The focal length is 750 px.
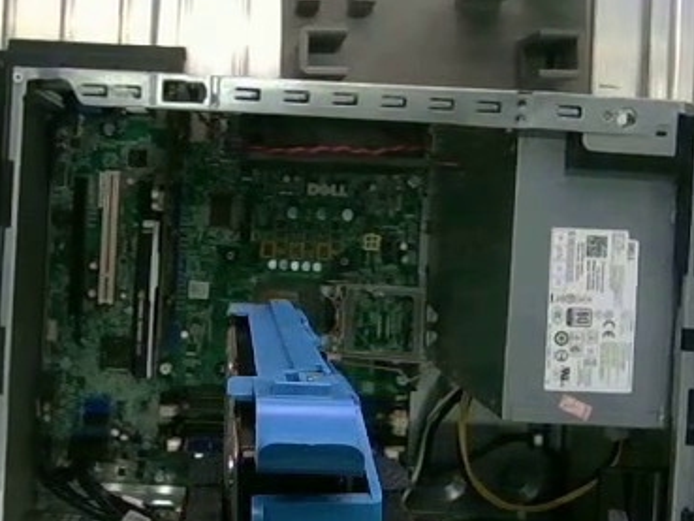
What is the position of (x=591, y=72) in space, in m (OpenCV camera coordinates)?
(0.168, -0.131, 0.535)

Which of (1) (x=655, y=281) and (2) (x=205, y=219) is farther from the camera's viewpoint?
(2) (x=205, y=219)

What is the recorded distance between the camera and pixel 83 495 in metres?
0.438

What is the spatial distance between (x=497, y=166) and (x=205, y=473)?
0.905 feet

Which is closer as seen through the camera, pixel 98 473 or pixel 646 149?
pixel 646 149

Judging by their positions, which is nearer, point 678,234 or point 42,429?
point 678,234

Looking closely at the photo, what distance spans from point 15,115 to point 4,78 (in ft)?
0.057

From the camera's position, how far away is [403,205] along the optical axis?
1.645 feet

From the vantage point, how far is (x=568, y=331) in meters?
0.375

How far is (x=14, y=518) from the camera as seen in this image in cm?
37.2

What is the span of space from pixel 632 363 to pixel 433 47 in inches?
9.59

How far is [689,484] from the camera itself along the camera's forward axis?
0.378 meters

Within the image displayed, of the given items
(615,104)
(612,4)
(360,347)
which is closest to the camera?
(615,104)

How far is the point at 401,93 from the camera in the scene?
33.8 cm

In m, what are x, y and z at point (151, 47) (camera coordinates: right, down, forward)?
(-0.096, -0.105, 0.353)

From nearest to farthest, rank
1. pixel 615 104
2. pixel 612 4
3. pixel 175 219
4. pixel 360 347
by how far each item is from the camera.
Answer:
pixel 615 104
pixel 175 219
pixel 360 347
pixel 612 4

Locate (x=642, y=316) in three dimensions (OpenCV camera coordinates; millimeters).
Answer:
(139, 26, 379)

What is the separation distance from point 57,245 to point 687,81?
0.447 m

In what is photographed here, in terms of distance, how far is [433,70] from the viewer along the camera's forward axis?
0.509 m

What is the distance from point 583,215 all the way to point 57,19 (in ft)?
1.163

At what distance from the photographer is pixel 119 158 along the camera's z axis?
470mm

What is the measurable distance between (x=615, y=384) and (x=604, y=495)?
0.057m

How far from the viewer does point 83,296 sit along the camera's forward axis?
471 millimetres
